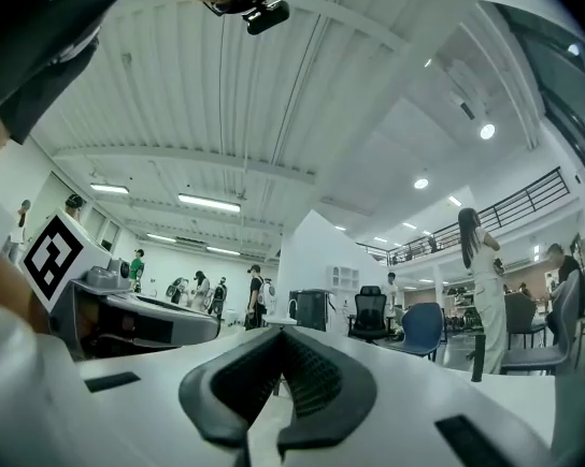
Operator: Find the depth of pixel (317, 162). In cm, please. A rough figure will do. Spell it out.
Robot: two hundred nineteen centimetres
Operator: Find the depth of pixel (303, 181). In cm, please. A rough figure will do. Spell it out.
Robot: two hundred thirty-one centimetres
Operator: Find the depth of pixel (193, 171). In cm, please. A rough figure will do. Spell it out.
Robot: two hundred forty-one centimetres
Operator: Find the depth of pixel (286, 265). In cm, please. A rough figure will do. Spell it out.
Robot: three hundred forty-four centimetres
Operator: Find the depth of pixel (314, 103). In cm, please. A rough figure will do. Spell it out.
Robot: one hundred forty-six centimetres
